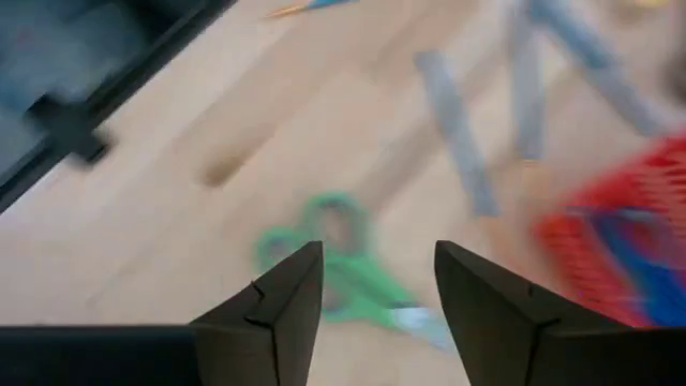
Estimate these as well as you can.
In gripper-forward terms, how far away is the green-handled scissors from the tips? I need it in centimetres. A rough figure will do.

Around 9 cm.

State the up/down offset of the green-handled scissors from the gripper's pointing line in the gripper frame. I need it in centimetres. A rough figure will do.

Down by 8 cm.

